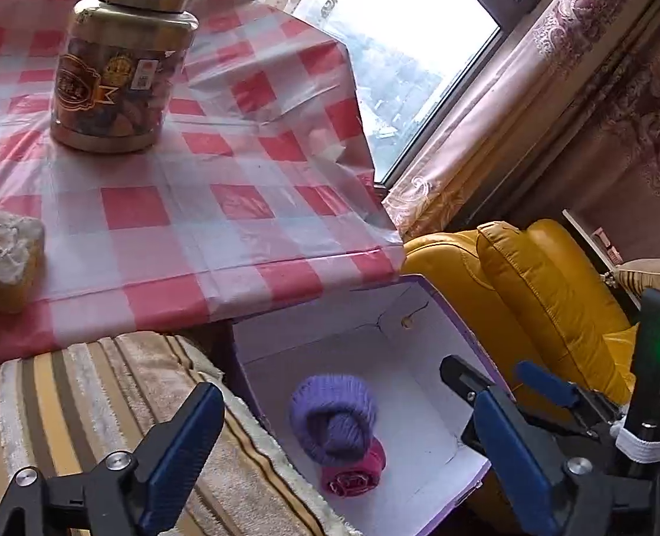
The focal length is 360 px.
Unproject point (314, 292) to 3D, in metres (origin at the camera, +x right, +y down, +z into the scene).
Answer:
(-0.014, 0.021, 0.323)

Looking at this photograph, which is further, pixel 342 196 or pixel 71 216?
pixel 342 196

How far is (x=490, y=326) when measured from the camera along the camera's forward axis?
67.4 cm

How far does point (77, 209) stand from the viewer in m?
0.241

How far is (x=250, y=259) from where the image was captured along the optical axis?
304mm

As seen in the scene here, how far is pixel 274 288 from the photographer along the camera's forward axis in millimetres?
295

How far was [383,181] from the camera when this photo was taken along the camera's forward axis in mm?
1783

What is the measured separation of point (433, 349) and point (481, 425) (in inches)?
16.23

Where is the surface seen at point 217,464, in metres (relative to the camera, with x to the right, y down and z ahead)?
(-0.048, 0.081, 0.131)

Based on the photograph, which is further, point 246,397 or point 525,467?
point 246,397

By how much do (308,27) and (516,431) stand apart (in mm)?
601

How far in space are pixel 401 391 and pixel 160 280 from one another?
36.4 centimetres

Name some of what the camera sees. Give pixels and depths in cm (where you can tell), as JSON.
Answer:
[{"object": "box", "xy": [413, 329], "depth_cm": 51.4}, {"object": "pink roll", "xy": [354, 475], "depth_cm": 32.3}, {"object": "purple roll", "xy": [332, 416]}, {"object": "striped cushion", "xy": [58, 441], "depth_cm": 10.2}]

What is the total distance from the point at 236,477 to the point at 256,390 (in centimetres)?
24.8

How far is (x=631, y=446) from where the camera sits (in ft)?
0.330

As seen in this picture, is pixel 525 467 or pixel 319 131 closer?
pixel 525 467

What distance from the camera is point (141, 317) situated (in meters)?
0.215

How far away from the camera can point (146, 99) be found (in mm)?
291
